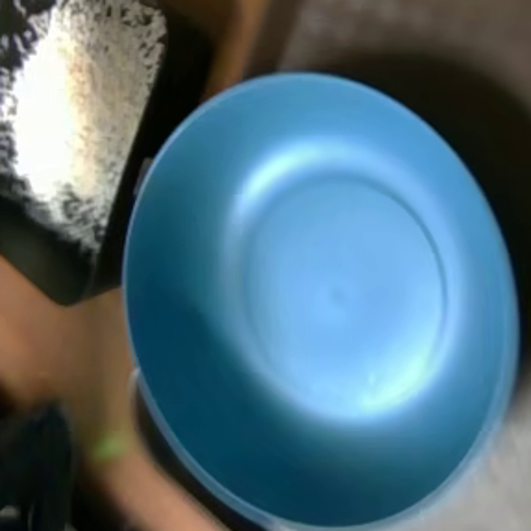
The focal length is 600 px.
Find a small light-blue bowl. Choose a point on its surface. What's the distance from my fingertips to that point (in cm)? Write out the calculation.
Where the fingertips would meet: pixel (354, 449), depth ≈ 9.5 cm
Small light-blue bowl: pixel (321, 296), depth ≈ 31.0 cm
Ahead = object depth − fingertip depth = 31.0 − 9.5 = 21.5 cm
Right of the fingertips ≈ -1.7 cm
Down from the fingertips ≈ 0.0 cm
Distance = √(ahead² + right² + down²) = √(21.5² + (-1.7)² + 0.0²) = 21.6 cm
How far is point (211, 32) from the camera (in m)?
0.34
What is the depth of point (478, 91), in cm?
27.0
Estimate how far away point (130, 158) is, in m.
0.32
